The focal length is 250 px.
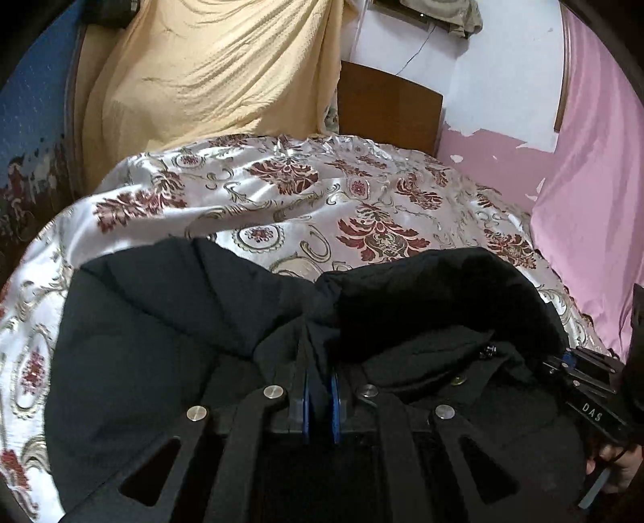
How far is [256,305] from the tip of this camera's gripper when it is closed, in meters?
0.043

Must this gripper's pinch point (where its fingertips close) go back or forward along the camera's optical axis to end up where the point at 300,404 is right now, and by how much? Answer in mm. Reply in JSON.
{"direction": "back", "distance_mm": 56}

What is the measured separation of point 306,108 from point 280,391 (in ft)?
4.344

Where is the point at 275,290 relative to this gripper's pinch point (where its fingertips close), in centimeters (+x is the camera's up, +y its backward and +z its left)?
(2.9, -2.0, 2.6)

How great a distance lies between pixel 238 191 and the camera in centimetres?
37.5

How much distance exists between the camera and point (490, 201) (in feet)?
2.348

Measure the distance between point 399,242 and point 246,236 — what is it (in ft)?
0.768

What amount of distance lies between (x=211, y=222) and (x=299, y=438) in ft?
0.885

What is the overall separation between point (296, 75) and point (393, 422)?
1179 millimetres

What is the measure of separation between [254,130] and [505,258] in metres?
0.858

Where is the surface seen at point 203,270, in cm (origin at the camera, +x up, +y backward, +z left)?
(0.7, -15.7, 7.9)

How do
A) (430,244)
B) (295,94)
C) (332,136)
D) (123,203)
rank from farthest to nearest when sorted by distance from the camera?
(332,136) > (295,94) > (430,244) > (123,203)

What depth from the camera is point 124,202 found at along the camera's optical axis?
0.823 ft

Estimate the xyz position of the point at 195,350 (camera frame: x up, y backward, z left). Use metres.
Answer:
(-0.044, -0.139, 0.078)

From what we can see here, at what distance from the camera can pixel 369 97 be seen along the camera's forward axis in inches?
43.83

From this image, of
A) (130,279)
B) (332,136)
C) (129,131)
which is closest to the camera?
(130,279)

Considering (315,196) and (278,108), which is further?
(278,108)

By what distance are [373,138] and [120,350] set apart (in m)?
1.515

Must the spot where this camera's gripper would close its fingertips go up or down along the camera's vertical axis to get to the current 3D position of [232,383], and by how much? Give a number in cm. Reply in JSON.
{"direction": "down", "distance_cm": 2.5}

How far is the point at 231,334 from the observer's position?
0.142m

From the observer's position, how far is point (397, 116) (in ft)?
3.927

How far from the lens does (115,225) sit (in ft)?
0.658

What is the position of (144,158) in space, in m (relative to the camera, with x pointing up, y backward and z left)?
(0.216, -0.319, 0.307)

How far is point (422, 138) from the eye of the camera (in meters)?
1.298

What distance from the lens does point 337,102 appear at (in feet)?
3.583

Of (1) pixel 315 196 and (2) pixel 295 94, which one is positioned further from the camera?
(2) pixel 295 94

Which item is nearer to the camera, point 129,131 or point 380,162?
point 129,131
